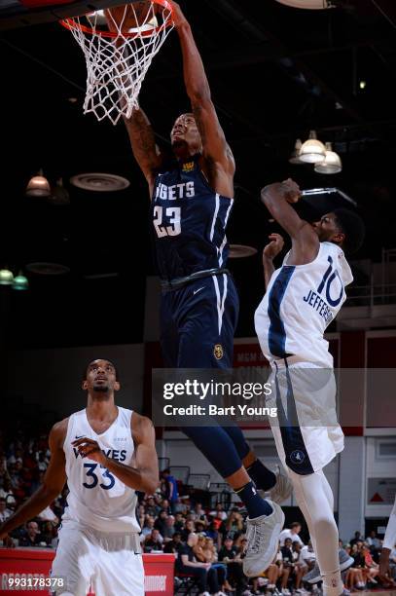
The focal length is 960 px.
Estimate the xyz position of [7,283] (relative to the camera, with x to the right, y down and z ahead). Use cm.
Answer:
(-455, -34, 2281)

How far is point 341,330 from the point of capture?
24.2 meters

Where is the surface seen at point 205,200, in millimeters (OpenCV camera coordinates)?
(44, -559, 5469)

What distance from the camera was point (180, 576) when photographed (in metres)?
15.5

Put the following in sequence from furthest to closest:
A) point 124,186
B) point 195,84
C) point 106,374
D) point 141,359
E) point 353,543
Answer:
1. point 141,359
2. point 353,543
3. point 124,186
4. point 106,374
5. point 195,84

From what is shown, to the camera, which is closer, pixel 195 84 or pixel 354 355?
pixel 195 84

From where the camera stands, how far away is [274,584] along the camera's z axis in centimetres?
1675

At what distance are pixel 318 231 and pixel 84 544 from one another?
258 cm

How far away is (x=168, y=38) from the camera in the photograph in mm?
12570

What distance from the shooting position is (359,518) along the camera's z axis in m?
23.4

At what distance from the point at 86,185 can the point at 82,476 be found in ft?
35.1

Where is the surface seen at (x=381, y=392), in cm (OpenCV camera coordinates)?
(455, 235, 2367)

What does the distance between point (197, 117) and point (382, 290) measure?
697 inches

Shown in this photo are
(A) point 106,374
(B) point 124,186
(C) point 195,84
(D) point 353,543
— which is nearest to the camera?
(C) point 195,84

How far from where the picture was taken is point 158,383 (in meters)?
24.5

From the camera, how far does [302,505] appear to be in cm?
572

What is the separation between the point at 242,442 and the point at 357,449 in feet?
62.4

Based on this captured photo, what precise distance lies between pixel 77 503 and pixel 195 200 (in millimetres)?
2248

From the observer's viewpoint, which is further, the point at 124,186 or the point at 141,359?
the point at 141,359

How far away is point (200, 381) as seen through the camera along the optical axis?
5137 millimetres

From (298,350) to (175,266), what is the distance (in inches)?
40.8

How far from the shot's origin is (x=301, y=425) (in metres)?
5.80

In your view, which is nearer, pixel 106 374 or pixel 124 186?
pixel 106 374
